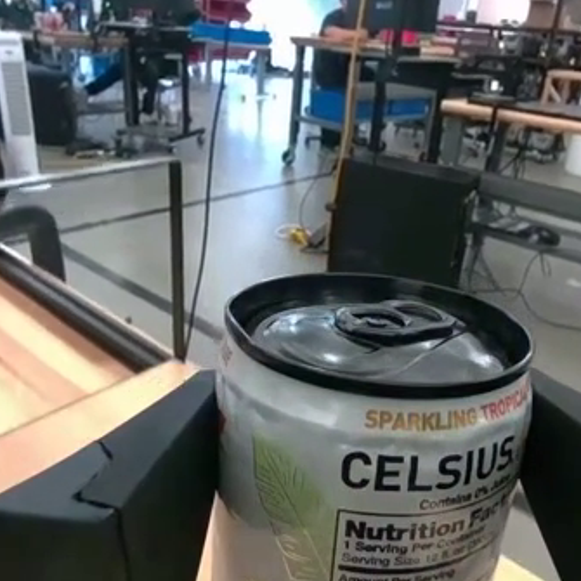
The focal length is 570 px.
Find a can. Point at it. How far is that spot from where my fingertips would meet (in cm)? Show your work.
Where the fingertips would meet: pixel (375, 391), depth ≈ 10.9 cm
Can: pixel (377, 392), depth ≈ 7.5 cm
Ahead = object depth - fingertip depth = 7.5 - 10.9 = -3.4 cm
Right of the fingertips ≈ -0.3 cm
Down from the fingertips ≈ -0.6 cm
Straight-line distance = sqrt(ahead^2 + right^2 + down^2) = sqrt((-3.4)^2 + (-0.3)^2 + (-0.6)^2) = 3.5 cm
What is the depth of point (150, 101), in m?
4.678
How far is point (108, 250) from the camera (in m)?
2.828
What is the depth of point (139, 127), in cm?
456.7
